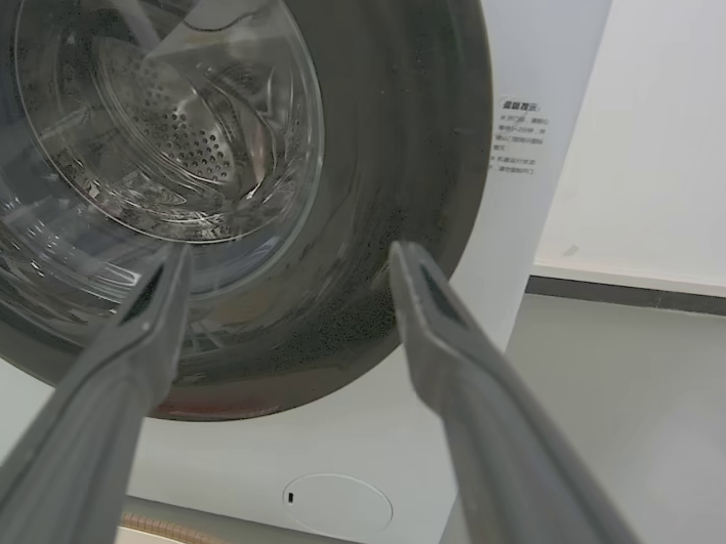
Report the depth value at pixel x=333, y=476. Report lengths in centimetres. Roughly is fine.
About 53 centimetres.
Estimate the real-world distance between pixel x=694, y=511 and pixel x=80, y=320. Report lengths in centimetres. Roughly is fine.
~77 centimetres
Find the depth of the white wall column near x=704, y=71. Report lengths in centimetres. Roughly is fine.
The white wall column near x=704, y=71 sits about 85 centimetres away.
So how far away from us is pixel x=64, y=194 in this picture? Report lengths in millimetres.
Depth: 423 millimetres.
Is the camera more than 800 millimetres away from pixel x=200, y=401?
no
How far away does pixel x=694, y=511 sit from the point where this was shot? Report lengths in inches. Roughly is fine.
It's 28 inches away.
